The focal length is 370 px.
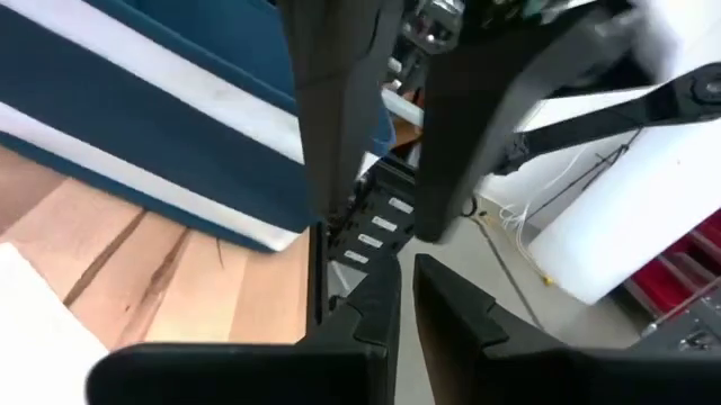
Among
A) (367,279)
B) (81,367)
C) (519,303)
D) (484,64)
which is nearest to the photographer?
(367,279)

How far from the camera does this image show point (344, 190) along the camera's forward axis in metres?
0.100

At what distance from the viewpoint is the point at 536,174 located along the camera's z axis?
113.72 inches

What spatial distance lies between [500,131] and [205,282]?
21.6cm

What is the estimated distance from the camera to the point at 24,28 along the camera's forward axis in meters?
0.192

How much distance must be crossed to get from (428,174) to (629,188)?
103.06 inches

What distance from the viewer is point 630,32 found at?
0.399 feet

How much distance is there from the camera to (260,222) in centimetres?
27.4

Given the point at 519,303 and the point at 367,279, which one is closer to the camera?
the point at 367,279

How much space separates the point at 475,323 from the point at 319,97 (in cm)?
6.8

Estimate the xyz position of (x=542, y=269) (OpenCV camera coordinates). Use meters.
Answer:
(1.252, 0.444, 2.535)

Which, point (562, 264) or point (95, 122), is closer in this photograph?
point (95, 122)

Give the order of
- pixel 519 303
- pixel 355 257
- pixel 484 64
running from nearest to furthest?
1. pixel 484 64
2. pixel 355 257
3. pixel 519 303

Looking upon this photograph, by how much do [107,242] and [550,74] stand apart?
10.20 inches

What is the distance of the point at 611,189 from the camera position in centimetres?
227.6

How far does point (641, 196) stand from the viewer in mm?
2161

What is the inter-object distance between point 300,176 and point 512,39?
16.4 centimetres

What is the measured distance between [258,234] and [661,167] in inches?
101.54

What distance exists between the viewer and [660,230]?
2161mm

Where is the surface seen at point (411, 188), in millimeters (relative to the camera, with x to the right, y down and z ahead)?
(73, -27, 555)

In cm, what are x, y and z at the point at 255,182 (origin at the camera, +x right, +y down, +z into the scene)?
(-7.5, -1.6, 25.2)

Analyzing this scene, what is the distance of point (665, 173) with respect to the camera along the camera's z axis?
6.864ft

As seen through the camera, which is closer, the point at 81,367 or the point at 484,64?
the point at 484,64
